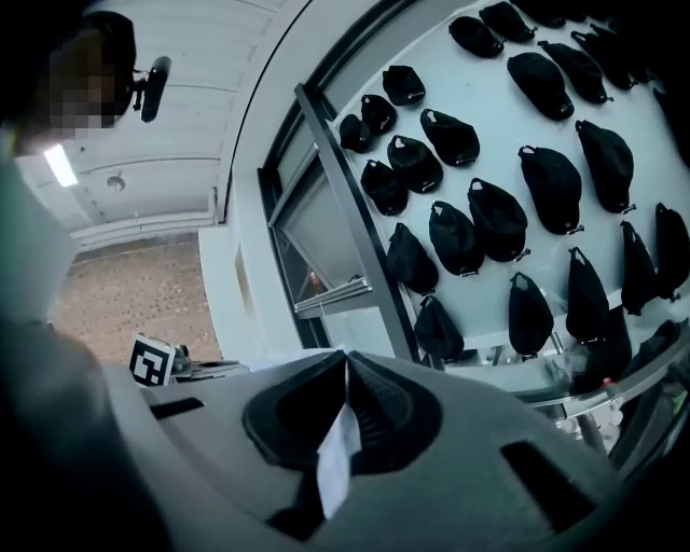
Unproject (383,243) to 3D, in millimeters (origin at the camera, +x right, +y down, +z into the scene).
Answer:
(142, -108, 626)

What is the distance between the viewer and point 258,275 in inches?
46.63

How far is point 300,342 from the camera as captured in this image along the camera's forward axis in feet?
4.020

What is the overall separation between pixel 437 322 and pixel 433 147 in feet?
1.954

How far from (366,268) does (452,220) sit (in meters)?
0.344

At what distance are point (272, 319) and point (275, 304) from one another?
0.120 metres

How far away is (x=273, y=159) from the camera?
1360 millimetres

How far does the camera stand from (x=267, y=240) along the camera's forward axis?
1316 mm

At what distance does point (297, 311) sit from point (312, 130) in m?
1.211

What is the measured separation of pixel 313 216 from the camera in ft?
3.698

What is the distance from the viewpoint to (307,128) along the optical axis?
40.92 inches

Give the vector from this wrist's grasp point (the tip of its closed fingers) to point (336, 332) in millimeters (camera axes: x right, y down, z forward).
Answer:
(-77, 459, 1182)

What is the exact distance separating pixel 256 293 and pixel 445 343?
121.9 cm

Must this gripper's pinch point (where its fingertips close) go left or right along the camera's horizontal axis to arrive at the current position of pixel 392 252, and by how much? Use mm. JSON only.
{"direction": "right", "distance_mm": 167}

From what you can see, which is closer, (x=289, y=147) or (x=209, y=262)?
(x=209, y=262)

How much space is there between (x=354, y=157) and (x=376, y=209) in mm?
305

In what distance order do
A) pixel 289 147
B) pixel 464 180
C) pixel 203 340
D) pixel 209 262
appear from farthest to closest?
pixel 203 340
pixel 289 147
pixel 209 262
pixel 464 180

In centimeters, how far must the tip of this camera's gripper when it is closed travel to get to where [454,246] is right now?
43.5

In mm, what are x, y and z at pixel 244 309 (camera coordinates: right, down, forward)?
(-749, 287, 1052)

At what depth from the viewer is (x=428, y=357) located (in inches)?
23.45

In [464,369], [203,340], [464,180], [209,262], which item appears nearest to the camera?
[464,180]

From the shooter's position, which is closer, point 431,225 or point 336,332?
point 431,225

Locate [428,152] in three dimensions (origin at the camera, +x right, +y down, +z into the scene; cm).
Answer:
(26.0, -37.8, 42.0)

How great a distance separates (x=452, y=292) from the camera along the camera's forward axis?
50.8 cm

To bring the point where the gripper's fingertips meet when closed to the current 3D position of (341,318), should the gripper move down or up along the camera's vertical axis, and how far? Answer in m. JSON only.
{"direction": "down", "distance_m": 0.313}

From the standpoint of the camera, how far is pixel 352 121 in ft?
1.886

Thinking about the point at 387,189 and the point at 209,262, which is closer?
the point at 387,189
